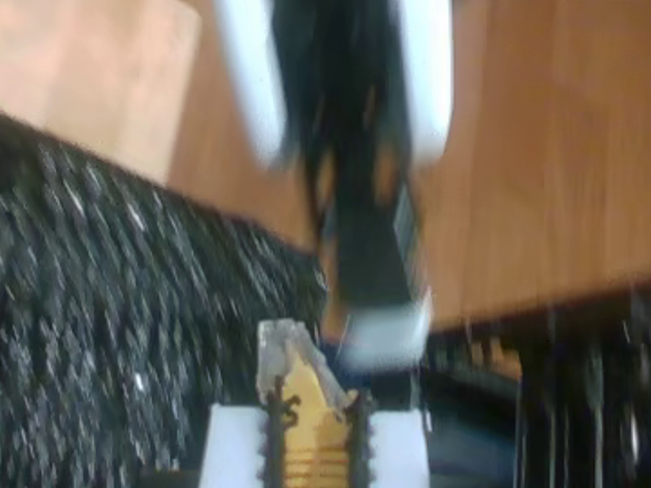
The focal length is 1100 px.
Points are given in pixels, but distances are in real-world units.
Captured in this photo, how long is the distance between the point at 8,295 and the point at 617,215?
7.318 ft

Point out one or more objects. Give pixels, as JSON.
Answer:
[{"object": "cable", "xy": [310, 479]}]

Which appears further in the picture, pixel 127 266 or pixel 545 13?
pixel 545 13

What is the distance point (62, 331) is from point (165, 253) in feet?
0.238

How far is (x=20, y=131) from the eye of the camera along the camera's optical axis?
1.765 ft

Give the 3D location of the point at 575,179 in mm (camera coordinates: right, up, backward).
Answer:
(571, 147, -2509)

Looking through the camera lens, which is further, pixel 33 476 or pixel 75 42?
pixel 75 42

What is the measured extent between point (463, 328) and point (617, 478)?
0.590ft

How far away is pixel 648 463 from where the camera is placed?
21.24 inches

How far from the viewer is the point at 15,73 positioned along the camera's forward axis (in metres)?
0.674

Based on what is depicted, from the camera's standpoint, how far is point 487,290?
2.220 metres

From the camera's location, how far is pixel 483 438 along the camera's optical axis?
0.717 meters

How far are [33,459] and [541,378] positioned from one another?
0.886ft

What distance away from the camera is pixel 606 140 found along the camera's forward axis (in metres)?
2.623

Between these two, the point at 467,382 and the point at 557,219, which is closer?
the point at 467,382

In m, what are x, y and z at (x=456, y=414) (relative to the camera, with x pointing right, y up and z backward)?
(0.084, -0.110, -0.714)

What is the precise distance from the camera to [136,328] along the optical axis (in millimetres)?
553

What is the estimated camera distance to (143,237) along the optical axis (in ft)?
1.860
